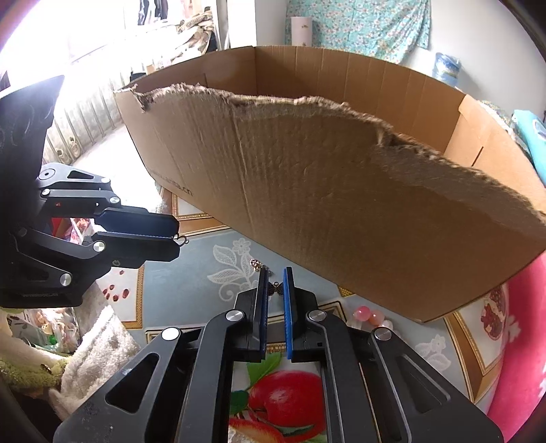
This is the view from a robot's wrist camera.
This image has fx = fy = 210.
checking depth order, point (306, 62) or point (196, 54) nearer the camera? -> Point (306, 62).
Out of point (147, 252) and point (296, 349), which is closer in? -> Point (296, 349).
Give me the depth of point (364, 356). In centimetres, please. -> 6.0 centimetres.
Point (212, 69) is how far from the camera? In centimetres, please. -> 19.2 centimetres.
